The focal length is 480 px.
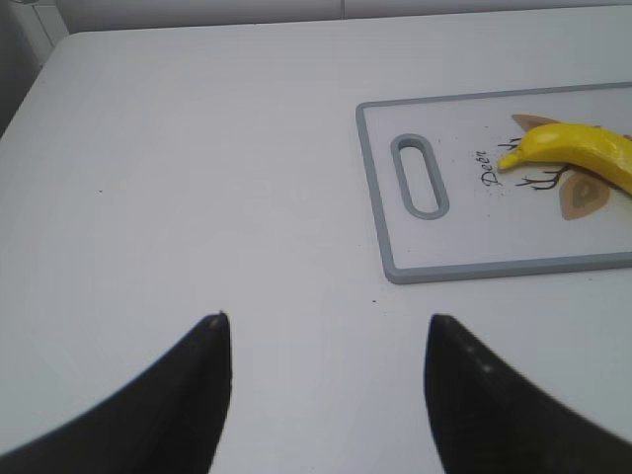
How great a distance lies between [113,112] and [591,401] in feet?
1.74

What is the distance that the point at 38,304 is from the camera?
39.8 cm

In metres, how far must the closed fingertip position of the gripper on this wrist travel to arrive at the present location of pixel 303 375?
0.24

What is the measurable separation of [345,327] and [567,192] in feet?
0.78

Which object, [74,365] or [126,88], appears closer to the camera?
[74,365]

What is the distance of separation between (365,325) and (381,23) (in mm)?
436

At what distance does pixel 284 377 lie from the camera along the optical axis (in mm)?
350

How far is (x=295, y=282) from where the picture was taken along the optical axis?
39.9 cm

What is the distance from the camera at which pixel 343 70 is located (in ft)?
1.90

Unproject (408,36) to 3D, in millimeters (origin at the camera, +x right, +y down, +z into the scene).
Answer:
(114, -236, 617)

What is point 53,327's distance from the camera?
1.262 feet

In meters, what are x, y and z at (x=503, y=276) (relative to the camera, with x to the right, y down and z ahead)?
(0.149, 0.043, 0.394)

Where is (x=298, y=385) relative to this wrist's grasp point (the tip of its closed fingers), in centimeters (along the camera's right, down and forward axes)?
(-1.6, 8.3, 22.6)

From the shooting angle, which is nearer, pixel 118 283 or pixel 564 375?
pixel 564 375

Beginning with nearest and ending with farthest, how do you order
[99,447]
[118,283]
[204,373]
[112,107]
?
[99,447] → [204,373] → [118,283] → [112,107]

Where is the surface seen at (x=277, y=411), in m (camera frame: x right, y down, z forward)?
(-0.028, 0.130, 0.336)

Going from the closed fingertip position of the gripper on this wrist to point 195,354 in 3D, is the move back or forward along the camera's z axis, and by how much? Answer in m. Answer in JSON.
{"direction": "back", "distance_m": 0.025}

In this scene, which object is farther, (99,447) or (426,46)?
(426,46)

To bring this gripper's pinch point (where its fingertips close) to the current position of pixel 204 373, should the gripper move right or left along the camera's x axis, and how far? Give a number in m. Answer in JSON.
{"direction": "left", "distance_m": 0.025}

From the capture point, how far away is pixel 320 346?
0.36 metres

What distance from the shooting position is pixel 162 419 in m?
0.07

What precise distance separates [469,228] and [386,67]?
254 millimetres

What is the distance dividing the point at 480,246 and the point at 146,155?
1.114 feet

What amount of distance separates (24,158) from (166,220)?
190 mm

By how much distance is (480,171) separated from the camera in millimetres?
458

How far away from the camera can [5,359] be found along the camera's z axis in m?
0.37

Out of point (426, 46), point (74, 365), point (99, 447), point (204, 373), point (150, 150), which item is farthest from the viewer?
point (426, 46)
